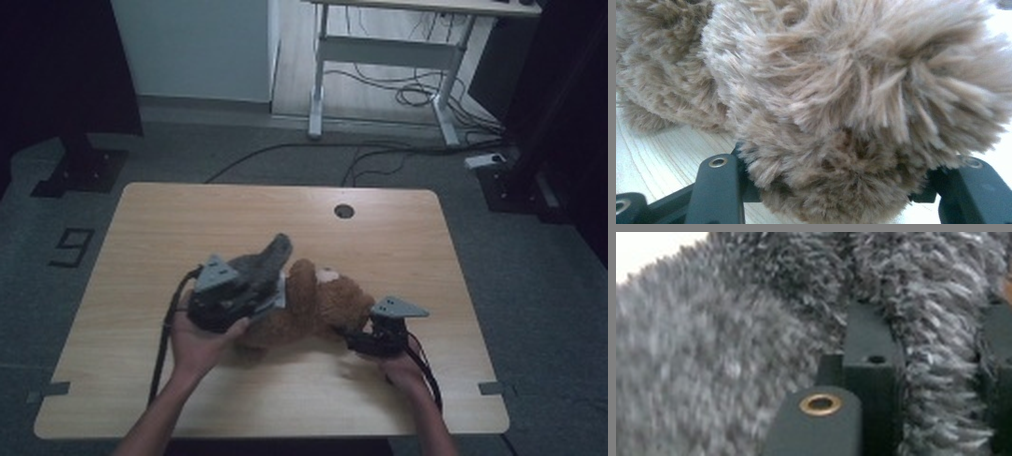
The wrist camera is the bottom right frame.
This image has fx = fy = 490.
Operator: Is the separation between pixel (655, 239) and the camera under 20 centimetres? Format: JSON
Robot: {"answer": false}
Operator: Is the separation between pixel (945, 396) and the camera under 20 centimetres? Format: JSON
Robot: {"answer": true}
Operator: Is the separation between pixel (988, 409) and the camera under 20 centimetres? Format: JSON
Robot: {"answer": true}
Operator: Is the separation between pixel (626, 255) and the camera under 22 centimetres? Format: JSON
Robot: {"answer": false}
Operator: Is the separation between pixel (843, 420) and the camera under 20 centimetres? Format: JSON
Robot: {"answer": true}
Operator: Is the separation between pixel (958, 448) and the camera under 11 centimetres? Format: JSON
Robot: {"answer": true}
